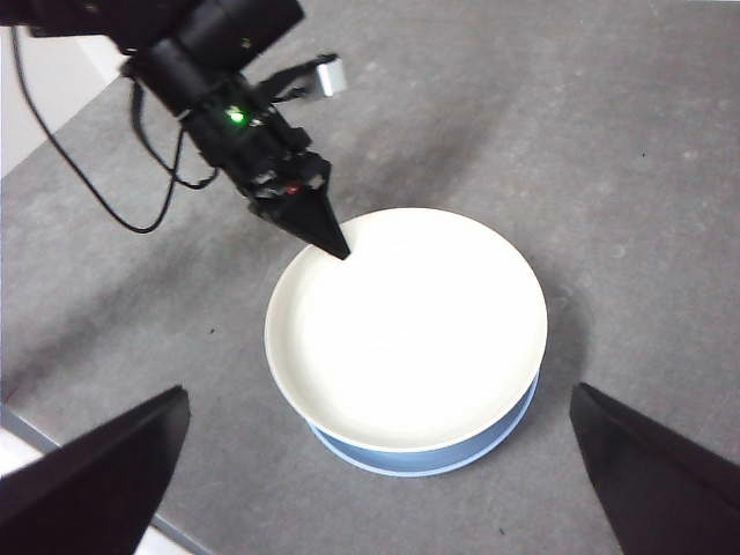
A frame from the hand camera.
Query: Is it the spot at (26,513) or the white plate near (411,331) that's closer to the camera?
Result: the spot at (26,513)
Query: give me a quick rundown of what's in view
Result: A cream-white round dish sits on top of a blue round item on a dark grey surface. A black robot arm with a green light and a hanging cable reaches in from the top left, its tip at the dish's rim. Two dark, blurry gripper fingers show at the lower left and right edges.
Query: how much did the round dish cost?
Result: Can't tell its price from a photo.
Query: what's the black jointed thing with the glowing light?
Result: a robot arm
